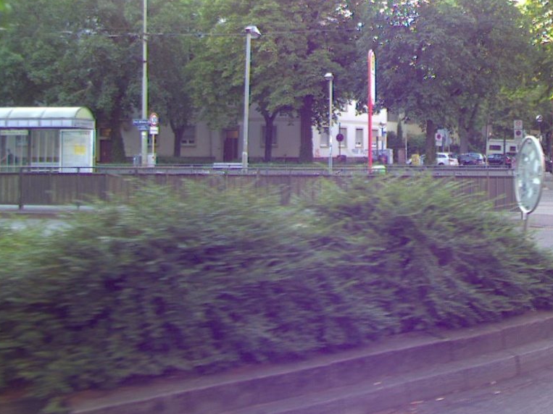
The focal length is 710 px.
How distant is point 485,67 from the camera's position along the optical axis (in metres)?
32.0

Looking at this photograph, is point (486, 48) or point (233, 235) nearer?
point (233, 235)

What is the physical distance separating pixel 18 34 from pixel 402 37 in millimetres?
22528

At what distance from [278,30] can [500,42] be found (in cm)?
1088

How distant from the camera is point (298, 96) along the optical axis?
4081 centimetres

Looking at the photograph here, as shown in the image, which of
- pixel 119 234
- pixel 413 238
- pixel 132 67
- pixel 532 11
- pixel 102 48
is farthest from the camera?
pixel 132 67

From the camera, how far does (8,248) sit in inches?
233

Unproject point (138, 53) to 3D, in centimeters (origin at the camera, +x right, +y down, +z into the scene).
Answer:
(-734, -804, 3937)

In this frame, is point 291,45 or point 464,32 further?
point 291,45

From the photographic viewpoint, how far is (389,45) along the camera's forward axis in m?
29.8

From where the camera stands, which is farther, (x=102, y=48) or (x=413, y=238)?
(x=102, y=48)

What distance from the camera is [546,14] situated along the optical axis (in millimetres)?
37515

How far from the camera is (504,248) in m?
5.47

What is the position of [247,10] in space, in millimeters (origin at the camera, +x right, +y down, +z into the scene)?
(-1389, -9374, 35164)

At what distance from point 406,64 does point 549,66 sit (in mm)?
9472

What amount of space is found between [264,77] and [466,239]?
3099cm

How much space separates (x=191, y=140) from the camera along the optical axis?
59491 millimetres

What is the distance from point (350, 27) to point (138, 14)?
12263 mm

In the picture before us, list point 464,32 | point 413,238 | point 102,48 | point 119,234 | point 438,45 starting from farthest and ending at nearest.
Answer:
point 102,48, point 464,32, point 438,45, point 413,238, point 119,234

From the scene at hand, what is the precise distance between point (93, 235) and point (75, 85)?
36.6 meters

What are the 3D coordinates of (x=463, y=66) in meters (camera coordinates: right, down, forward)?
(9.12, -6.52, 33.48)

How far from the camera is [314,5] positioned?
36475 mm

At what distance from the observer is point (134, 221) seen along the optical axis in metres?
4.77
